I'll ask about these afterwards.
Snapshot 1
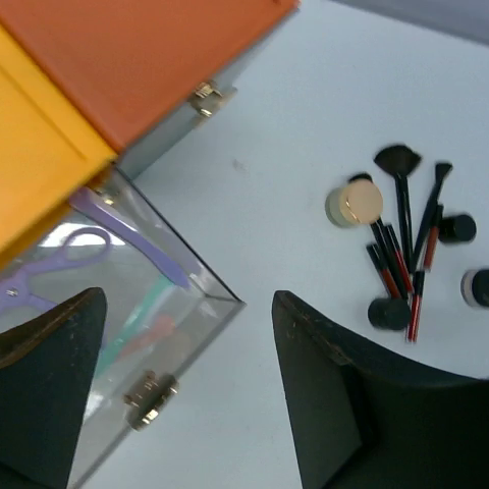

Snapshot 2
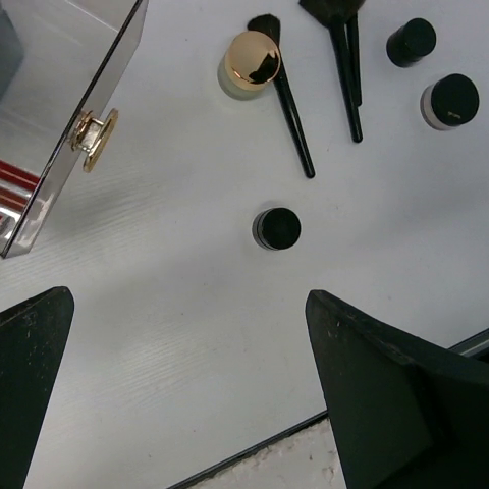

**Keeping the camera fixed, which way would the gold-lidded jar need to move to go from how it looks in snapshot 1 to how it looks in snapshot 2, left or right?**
Left

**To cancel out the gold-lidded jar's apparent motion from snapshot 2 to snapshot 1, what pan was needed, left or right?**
Right

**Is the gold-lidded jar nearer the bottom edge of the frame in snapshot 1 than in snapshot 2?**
Yes

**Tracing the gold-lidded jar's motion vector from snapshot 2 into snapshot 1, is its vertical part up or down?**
Down

